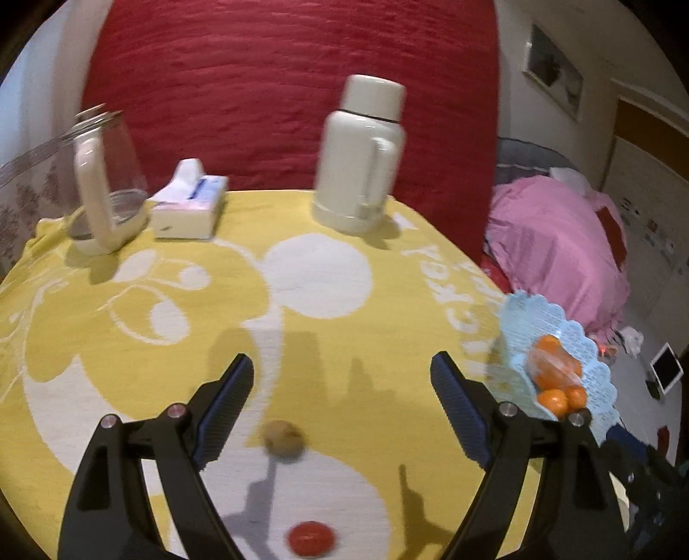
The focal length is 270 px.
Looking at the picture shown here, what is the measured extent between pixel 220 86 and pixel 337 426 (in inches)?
36.15

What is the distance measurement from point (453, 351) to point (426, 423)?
0.094 meters

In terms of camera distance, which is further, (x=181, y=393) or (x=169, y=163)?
(x=169, y=163)

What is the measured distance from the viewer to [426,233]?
463 millimetres

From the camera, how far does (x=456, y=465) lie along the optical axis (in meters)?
0.162

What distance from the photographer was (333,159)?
35.4cm

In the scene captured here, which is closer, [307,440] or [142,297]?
[307,440]

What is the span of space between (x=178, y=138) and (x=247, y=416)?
2.768 ft

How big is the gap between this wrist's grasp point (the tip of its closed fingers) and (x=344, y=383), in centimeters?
9.5

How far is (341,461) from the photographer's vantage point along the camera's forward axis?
0.159 meters

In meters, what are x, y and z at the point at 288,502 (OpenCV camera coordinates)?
(-0.035, 0.144, 0.129)

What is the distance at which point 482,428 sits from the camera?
0.214 ft

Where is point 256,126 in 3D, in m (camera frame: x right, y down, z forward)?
(-0.270, -0.498, 0.697)

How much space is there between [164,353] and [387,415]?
199mm

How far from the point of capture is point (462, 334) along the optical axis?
0.281 metres

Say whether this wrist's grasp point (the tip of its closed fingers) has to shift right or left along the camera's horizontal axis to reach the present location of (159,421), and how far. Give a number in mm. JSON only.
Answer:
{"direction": "left", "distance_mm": 57}

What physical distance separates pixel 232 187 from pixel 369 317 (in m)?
0.706

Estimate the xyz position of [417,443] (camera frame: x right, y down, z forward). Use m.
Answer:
(0.060, 0.127, 0.177)

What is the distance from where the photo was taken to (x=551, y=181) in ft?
3.740

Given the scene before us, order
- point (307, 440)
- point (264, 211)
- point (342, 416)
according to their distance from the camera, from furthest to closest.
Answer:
point (264, 211) > point (342, 416) > point (307, 440)

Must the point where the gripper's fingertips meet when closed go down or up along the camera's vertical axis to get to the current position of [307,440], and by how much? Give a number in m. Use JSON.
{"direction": "down", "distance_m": 0.079}

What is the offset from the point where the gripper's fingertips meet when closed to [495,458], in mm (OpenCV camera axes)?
(42, 12, -79)

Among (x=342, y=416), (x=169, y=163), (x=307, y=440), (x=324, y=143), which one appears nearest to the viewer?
(x=307, y=440)

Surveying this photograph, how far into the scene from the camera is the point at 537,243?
3.079ft

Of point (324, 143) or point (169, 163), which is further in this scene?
point (169, 163)

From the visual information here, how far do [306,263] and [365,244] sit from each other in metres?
0.102

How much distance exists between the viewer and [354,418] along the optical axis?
189 mm
